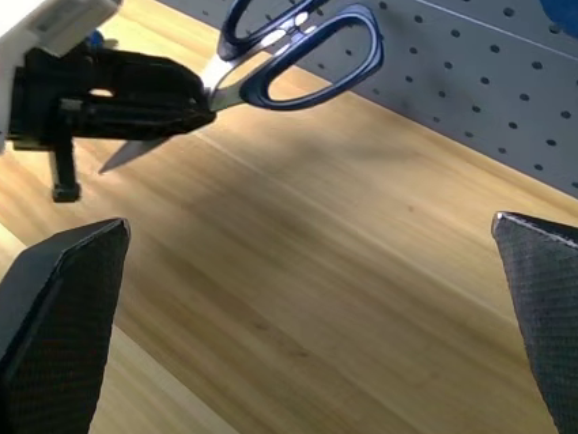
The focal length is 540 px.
Find the distance between the spot at x=350, y=105 and the camera.
(1) 94.7 cm
(2) 61.4 cm
(3) 39.8 cm
(4) 146.2 cm
3
What distance is there between the spot at x=227, y=48 and the spot at x=385, y=123?
(1) 8.5 cm
(2) 5.4 cm
(3) 13.5 cm
3
Tell me: the spot at x=380, y=429 or the spot at x=441, y=34, which is nearer the camera?
(1) the spot at x=380, y=429
(2) the spot at x=441, y=34
1
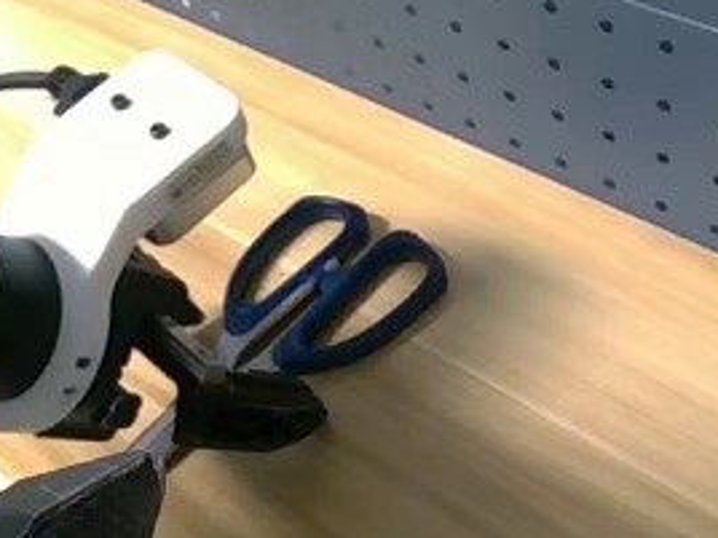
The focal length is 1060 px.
Find the distance between the spot at x=467, y=306 and the camera.
(1) 62.8 cm
(2) 27.7 cm
(3) 18.4 cm
(4) 41.7 cm
4
What distance is there between the spot at x=368, y=188 and the spot at x=547, y=258?
(1) 9.5 cm
(2) 6.2 cm
1
Tell me: the spot at x=186, y=317 or the spot at x=263, y=46, which is nearer the camera?
(1) the spot at x=263, y=46
(2) the spot at x=186, y=317
2
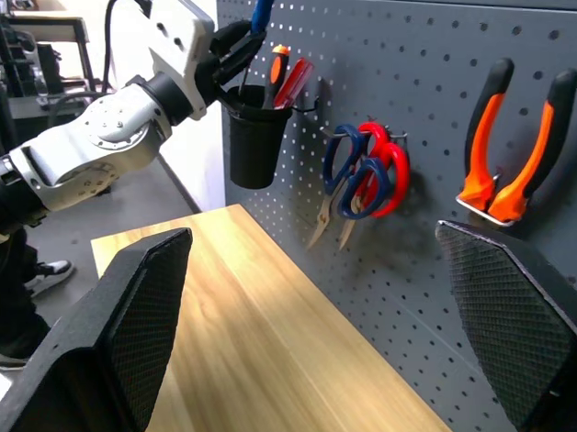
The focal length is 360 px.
Find the distance between the spot at x=310, y=41 and the camera.
(1) 159.1 cm
(2) 42.7 cm
(3) 82.5 cm
(4) 307.1 cm
2
What distance is there between the spot at x=303, y=214 and the spot at x=272, y=336?
(1) 5.6 cm
(2) 3.0 cm
(3) 19.0 cm
(4) 10.3 cm
3
Tell me: the spot at x=116, y=272 or the spot at x=303, y=214, which is nearer the camera?
(1) the spot at x=116, y=272
(2) the spot at x=303, y=214
1
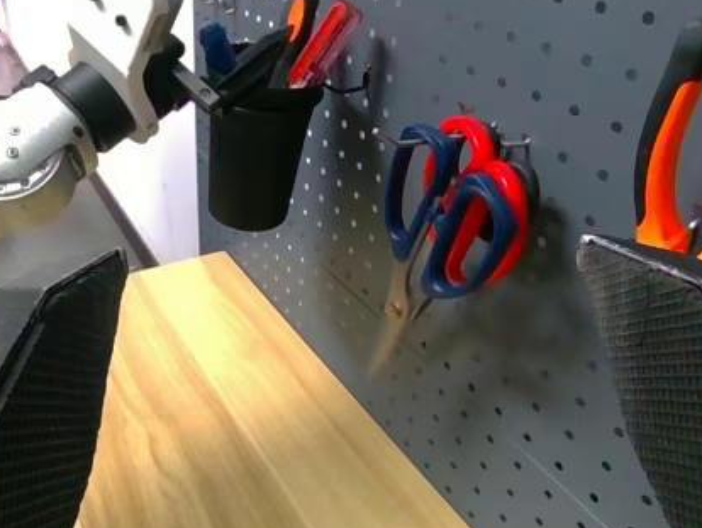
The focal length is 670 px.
Find the distance between the spot at x=92, y=78 and the camera.
(1) 33.5 cm
(2) 18.0 cm
1
What distance is there between the spot at x=136, y=423 and the spot at x=221, y=287?
(1) 20.7 cm
(2) 41.9 cm
1
Tell me: the spot at x=221, y=287 or the spot at x=122, y=501, which is nearer the camera?
(1) the spot at x=221, y=287
(2) the spot at x=122, y=501
2
